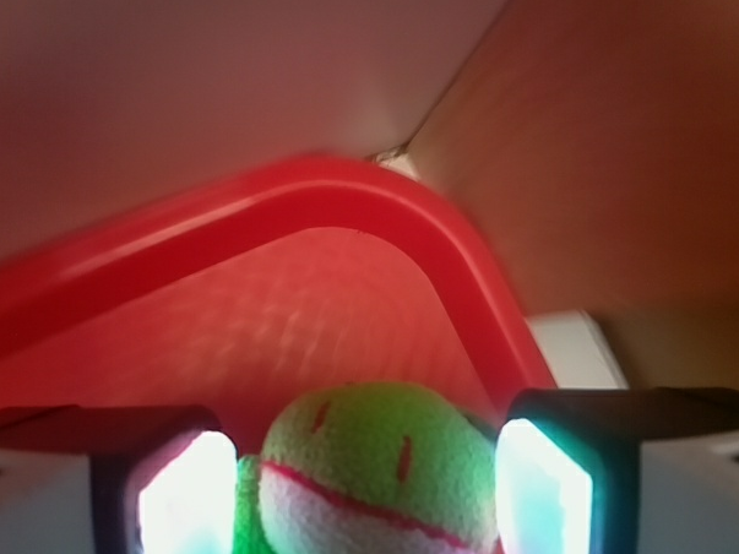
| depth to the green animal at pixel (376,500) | 3.1 inches |
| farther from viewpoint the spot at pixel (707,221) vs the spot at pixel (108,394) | the spot at pixel (108,394) |
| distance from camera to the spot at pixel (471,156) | 5.7 inches |
